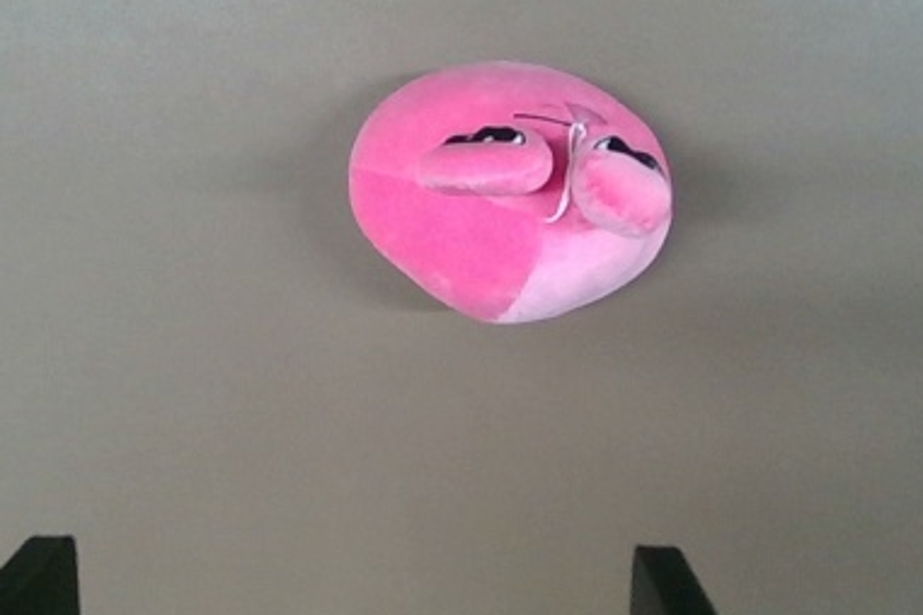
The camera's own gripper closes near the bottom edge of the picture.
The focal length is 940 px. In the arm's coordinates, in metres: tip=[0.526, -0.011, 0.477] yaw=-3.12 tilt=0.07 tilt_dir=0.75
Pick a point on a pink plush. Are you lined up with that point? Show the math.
Pink plush: pixel (507, 180)
Where the gripper would land: (429, 274)
Offset right in the image ~ 0.040 m
Offset up in the image ~ 0.056 m
Image right, in the arm's axes = (cos(yaw), sin(yaw)) = (cos(-3.12), sin(-3.12)) = (-1.000, -0.022)
Image up, in the arm's axes = (-sin(yaw), cos(yaw)) = (0.022, -1.000)
Move = offset right * image right + offset up * image up = 0.040 * (-1.000, -0.022) + 0.056 * (0.022, -1.000) = (-0.039, -0.057) m
Goal = tip + move = (0.526, -0.011) + (-0.039, -0.057) = (0.487, -0.068) m
Distance to move = sqrt((-0.039)**2 + (-0.057)**2) = 0.069 m
Lined up (within 0.02 m)? 0.069 >= 0.02, so no
